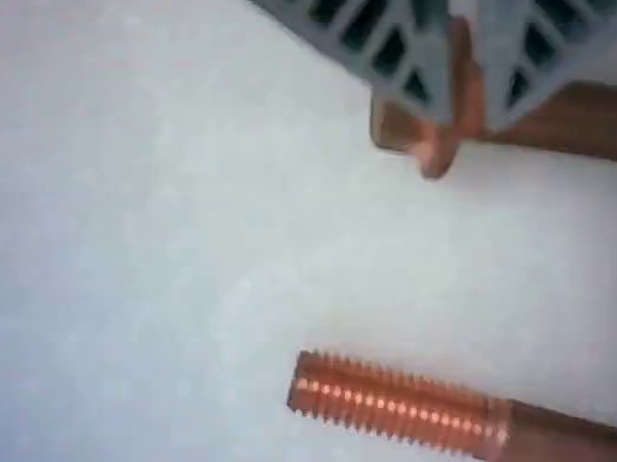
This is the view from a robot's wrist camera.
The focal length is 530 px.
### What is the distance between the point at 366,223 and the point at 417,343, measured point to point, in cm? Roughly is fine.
4 cm

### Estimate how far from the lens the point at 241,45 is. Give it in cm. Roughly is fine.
17 cm

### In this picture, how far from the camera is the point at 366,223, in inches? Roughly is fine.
6 in

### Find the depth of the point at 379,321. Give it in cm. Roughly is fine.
16 cm

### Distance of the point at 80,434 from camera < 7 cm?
no

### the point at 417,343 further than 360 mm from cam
no

